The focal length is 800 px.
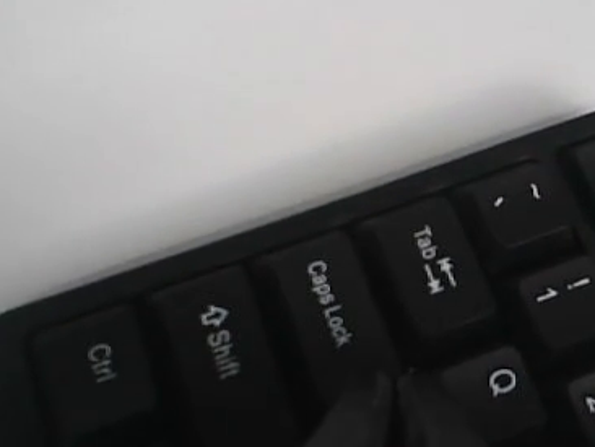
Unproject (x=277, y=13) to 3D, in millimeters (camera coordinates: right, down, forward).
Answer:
(-4, -47, 184)

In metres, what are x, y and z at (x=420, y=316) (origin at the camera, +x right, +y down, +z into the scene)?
(0.020, 0.015, 0.132)

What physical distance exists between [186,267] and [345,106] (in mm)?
55

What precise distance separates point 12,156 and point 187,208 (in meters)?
0.037

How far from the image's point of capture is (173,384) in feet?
0.433

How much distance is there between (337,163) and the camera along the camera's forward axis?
0.168 m

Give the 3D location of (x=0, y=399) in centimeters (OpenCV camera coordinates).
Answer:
(-4.8, 2.9, 13.6)

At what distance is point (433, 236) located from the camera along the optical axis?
13.8 cm

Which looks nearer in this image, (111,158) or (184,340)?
(184,340)

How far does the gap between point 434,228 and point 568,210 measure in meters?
0.024

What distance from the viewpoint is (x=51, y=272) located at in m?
0.161

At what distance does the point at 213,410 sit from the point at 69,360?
1.00 inches

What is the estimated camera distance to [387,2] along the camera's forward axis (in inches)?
7.25

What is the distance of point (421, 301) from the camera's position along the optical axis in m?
0.133

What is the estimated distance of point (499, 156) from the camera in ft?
0.481

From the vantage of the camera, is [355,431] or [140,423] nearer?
[355,431]

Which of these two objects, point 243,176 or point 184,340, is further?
point 243,176

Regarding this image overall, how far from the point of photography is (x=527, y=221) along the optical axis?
137 millimetres

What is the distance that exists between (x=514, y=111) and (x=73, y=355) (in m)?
0.102

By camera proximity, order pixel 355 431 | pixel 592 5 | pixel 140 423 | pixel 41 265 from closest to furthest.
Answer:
pixel 355 431 → pixel 140 423 → pixel 41 265 → pixel 592 5

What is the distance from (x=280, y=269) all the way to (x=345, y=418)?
0.044 m

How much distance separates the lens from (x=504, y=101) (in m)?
0.173

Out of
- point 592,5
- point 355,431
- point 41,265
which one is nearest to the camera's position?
point 355,431
